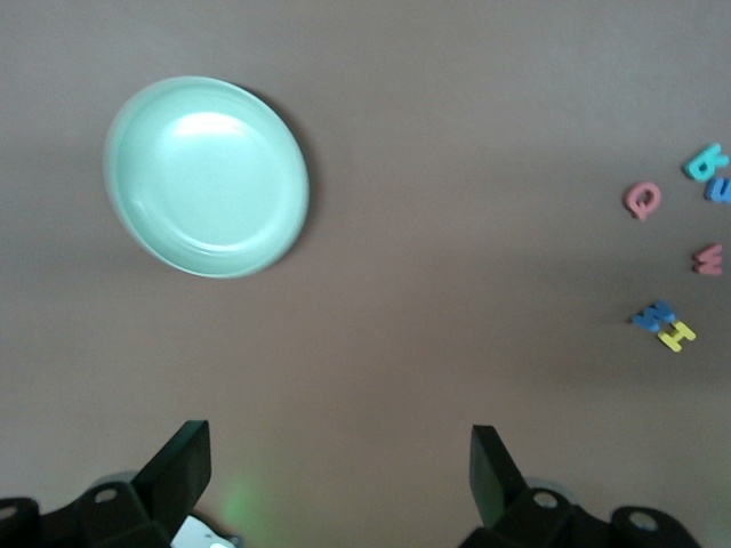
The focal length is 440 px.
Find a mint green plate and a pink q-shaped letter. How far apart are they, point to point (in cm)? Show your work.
Mint green plate: at (207, 171), depth ≈ 46.3 cm
Pink q-shaped letter: at (643, 196), depth ≈ 47.3 cm
Difference across the image ≈ 46.6 cm
Depth difference = 47.3 - 46.3 = 1.0 cm
Distance = sqrt(difference across the image^2 + depth difference^2) = sqrt(46.6^2 + 1.0^2) = 46.6 cm
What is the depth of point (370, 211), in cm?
48.0
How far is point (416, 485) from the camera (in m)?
0.613
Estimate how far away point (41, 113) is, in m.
0.449
